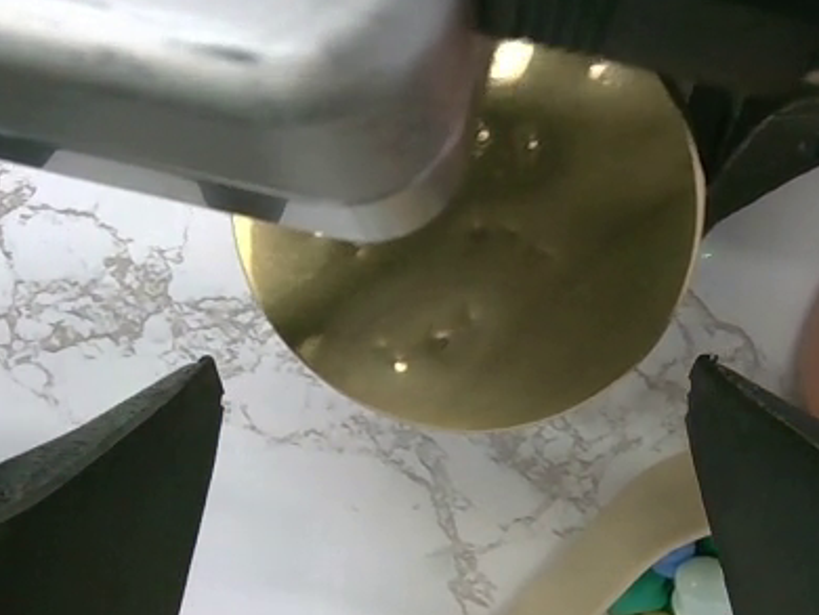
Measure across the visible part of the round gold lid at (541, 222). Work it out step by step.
Physical span ~ 7.8 cm
Edge pixels: (316, 372), (685, 127)
Apparent span = sqrt((685 - 316)**2 + (372 - 127)**2) = 443 px
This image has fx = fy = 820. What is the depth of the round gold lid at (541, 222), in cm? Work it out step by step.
Distance from the camera = focal length * physical span / apparent span = 820 * 7.8 / 443 = 14.4 cm
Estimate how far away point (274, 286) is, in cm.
14.9
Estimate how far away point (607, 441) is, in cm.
22.6
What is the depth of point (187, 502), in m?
0.135
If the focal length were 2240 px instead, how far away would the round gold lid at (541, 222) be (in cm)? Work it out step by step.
Distance from the camera = focal length * physical span / apparent span = 2240 * 7.8 / 443 = 39.4 cm
